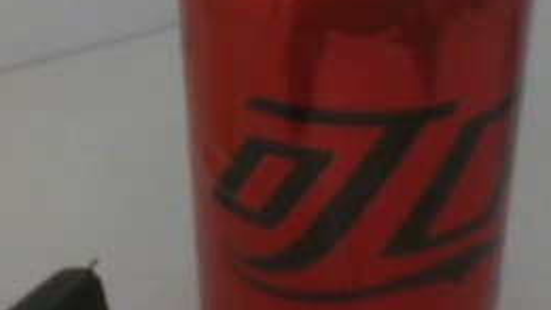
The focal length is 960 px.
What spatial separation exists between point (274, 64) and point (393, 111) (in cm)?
2.0

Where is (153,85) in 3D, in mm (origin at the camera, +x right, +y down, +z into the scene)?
(-50, -29, 404)

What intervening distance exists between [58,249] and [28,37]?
0.135 metres

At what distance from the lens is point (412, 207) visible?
0.516 ft

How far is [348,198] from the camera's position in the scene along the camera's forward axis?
15.4 cm

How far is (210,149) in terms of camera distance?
162 mm

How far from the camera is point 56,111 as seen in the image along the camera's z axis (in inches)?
15.31

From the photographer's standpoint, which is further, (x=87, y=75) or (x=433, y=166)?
(x=87, y=75)

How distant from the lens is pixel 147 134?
1.217 ft

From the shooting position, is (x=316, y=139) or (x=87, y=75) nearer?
(x=316, y=139)

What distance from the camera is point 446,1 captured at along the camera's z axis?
0.476ft

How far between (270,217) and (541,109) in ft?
0.804

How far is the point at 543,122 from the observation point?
1.210 ft

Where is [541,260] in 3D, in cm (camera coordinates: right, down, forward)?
(8.4, 3.3, 29.8)

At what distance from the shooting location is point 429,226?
0.527ft

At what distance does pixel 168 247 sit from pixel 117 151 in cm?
6.3

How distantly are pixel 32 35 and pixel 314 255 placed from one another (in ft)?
0.943

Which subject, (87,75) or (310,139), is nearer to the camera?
(310,139)

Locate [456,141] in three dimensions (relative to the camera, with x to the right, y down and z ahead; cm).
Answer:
(3.0, -0.2, 15.6)

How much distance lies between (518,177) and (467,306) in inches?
6.67

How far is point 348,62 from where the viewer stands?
0.470 feet
